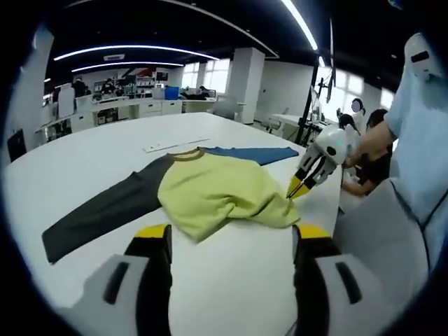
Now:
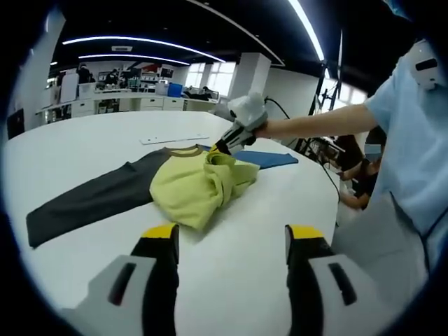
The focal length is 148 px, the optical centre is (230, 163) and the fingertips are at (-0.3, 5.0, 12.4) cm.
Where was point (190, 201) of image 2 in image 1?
[196, 205]
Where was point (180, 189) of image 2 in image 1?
[186, 193]
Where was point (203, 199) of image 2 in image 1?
[209, 202]
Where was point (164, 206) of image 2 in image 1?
[172, 211]
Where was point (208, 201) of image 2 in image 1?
[215, 203]
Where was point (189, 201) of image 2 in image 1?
[196, 204]
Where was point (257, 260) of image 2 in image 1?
[264, 255]
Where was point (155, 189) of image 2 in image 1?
[163, 195]
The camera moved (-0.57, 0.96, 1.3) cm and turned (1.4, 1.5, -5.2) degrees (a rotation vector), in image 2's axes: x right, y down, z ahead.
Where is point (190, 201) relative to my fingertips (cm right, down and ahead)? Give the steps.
Same point in image 1: (196, 205)
Lens distortion: small
Without the rotation = (196, 205) rotated by (-1.4, -1.5, 5.2) degrees = (188, 206)
Shift in y = 206 − 201 = 5 px, too small to triangulate
Estimated depth ≈ 24.7 cm
Right of the camera ≈ -7.1 cm
Down from the camera ≈ 6.7 cm
From the fingertips = (right, down, depth) − fingertips = (-7.1, 6.7, 24.7) − (-0.3, 5.0, 12.4) = (-6.8, 1.7, 12.3) cm
Would closing now pinch that exact spot? no
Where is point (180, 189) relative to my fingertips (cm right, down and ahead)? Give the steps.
Same point in image 1: (186, 193)
Lens distortion: small
Without the rotation = (186, 193) rotated by (-1.4, -1.5, 5.2) degrees = (179, 193)
Shift in y = 193 − 189 = 4 px, too small to triangulate
Estimated depth ≈ 28.1 cm
Right of the camera ≈ -10.0 cm
Down from the camera ≈ 5.1 cm
From the fingertips = (right, down, depth) − fingertips = (-10.0, 5.1, 28.1) − (-0.3, 5.0, 12.4) = (-9.7, 0.1, 15.7) cm
Would closing now pinch that exact spot? no
